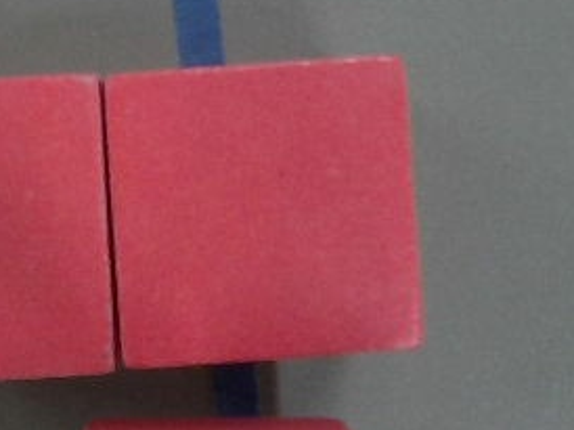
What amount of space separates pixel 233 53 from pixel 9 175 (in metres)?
0.07

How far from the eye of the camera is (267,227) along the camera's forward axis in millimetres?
164

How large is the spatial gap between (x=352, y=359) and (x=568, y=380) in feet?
0.15

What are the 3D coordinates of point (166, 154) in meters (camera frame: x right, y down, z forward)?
(-0.020, -0.010, 0.162)

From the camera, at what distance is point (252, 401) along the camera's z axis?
214mm

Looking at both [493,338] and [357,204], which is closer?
[357,204]

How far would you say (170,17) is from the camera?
20.8cm

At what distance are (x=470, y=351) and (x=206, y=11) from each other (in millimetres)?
93

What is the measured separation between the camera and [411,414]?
0.713 ft

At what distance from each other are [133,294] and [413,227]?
48 mm

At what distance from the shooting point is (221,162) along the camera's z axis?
16.3 cm

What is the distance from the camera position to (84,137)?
159mm

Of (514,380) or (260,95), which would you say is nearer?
(260,95)

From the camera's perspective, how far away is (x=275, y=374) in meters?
0.21

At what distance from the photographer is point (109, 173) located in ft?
0.53

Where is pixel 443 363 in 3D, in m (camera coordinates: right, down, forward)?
(0.033, 0.032, 0.217)

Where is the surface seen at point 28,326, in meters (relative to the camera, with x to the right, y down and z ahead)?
(-0.043, 0.019, 0.160)

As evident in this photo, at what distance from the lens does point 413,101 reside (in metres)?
0.21

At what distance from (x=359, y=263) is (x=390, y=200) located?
0.01 m

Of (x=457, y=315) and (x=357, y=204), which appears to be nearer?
(x=357, y=204)
